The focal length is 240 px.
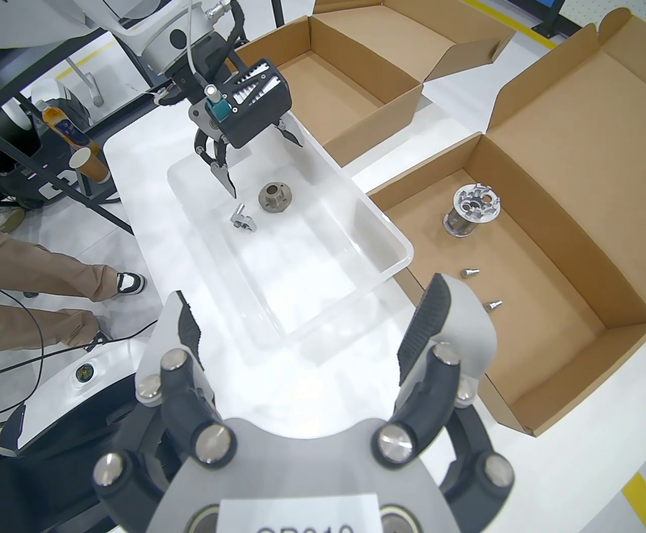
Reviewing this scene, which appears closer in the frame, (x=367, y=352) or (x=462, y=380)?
(x=462, y=380)

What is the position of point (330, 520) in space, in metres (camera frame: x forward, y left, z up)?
(0.045, -0.003, -0.049)

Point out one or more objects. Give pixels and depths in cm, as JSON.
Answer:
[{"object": "small silver bracket", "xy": [242, 219], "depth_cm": 38.3}]

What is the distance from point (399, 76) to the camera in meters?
0.397

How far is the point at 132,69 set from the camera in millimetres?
1666

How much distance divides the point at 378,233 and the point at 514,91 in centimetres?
25.6

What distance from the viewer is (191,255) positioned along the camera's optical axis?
1.282 feet

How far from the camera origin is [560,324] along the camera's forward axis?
0.980 ft

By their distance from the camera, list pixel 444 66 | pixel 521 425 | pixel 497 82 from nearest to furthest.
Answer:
pixel 521 425
pixel 444 66
pixel 497 82

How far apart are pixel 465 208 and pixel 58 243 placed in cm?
183.3

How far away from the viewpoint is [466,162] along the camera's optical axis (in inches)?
14.79

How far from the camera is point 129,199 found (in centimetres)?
44.2

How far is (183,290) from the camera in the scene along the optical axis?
1.221ft

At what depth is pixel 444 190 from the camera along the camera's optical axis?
37.9 cm

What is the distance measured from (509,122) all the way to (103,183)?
1.049m

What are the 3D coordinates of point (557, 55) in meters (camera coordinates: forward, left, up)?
(0.268, -0.308, 0.269)

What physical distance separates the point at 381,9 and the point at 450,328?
2.439 feet

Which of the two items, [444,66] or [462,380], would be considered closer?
[462,380]
